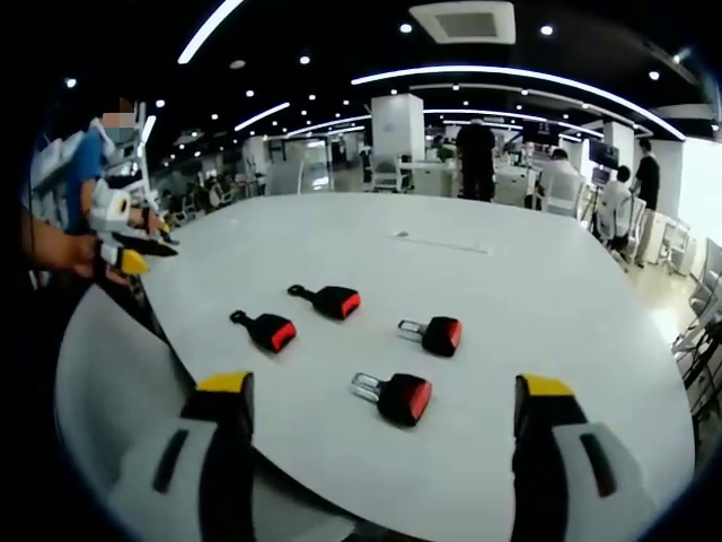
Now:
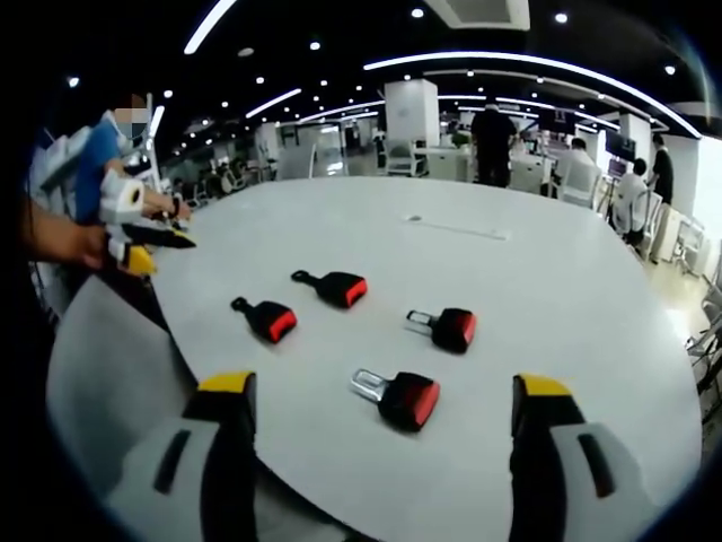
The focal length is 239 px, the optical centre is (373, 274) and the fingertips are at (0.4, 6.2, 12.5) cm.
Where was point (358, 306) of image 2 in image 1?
[352, 317]
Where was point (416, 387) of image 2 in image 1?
[411, 386]
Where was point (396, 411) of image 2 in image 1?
[393, 408]
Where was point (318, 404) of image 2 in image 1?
[320, 406]
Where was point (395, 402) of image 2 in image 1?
[391, 400]
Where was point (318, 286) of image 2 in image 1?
[314, 299]
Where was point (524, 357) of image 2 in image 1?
[510, 359]
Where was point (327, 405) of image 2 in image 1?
[329, 407]
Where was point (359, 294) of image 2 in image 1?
[353, 306]
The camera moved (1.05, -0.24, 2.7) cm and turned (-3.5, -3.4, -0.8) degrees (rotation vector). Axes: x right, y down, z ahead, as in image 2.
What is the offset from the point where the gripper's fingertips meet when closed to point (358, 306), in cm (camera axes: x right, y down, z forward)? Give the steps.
Same point in image 1: (352, 317)
Lens distortion: small
Without the rotation = (352, 317) rotated by (3.5, 3.4, 0.8) degrees = (366, 302)
Disparity in x = 366 − 358 = 8 px, too small to triangulate
Depth by eye ≈ 34.6 cm
Right of the camera = (x − centre x) × depth ÷ focal length = (358 − 373) × 34.6 ÷ 239 = -2.2 cm
Down from the camera = (y − centre y) × depth ÷ focal length = (306 − 274) × 34.6 ÷ 239 = 4.6 cm
Offset = (right, down, depth) − fingertips = (-2.2, 4.6, 34.6) − (0.4, 6.2, 12.5) = (-2.6, -1.6, 22.1) cm
Between the fingers? no
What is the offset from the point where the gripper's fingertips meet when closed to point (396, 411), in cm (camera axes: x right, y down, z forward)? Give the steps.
Same point in image 1: (393, 408)
Lens distortion: large, but it has little effect on this depth
Without the rotation = (393, 408) rotated by (3.5, 3.4, 0.8) degrees = (405, 391)
Disparity in y = 391 − 411 = -20 px
Pixels from centre = 391 − 274 = 117 px
Depth = (focal length × move down − pixels from centre × move ahead) ÷ disparity = (239 × (-0.24) − 117 × 2.7) ÷ (-20) = (-57.36 − 315.9) ÷ (-20) = -373.26 ÷ (-20) = 18.7 cm
Right of the camera ≈ 2.1 cm
Down from the camera ≈ 12.2 cm
Offset = (right, down, depth) − fingertips = (2.1, 12.2, 18.7) − (0.4, 6.2, 12.5) = (1.7, 6.0, 6.2) cm
Between the fingers? no
